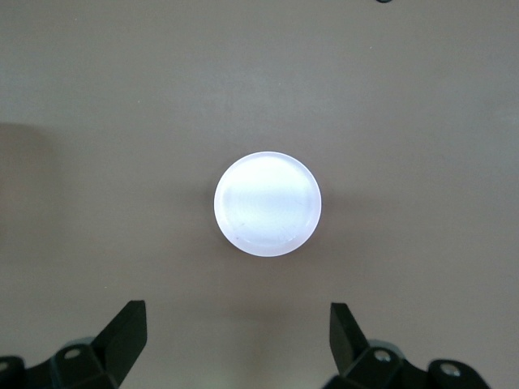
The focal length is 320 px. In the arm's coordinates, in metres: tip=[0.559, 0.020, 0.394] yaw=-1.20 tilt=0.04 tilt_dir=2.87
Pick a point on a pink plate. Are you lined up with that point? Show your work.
Pink plate: at (266, 204)
Spot straight below the gripper: (257, 197)
Offset right in the image ≈ 0.016 m
Offset up in the image ≈ -0.012 m
Image right, in the arm's axes = (cos(yaw), sin(yaw)) = (cos(-1.20), sin(-1.20)) = (0.362, -0.932)
Image up, in the arm's axes = (-sin(yaw), cos(yaw)) = (0.932, 0.362)
Move = offset right × image right + offset up × image up = 0.016 × (0.362, -0.932) + (-0.012) × (0.932, 0.362) = (-0.005, -0.019) m
New position = tip + move = (0.559, 0.020) + (-0.005, -0.019) = (0.554, 0.001) m
Distance to move = √((-0.005)² + (-0.019)²) = 0.01965 m
Lined up (within 0.02 m)? 0.01965 < 0.02, so yes
